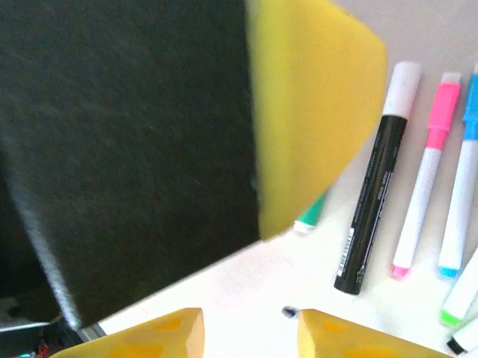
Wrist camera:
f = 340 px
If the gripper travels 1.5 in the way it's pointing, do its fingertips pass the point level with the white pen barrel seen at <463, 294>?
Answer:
nope
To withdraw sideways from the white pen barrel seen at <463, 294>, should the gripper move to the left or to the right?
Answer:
left
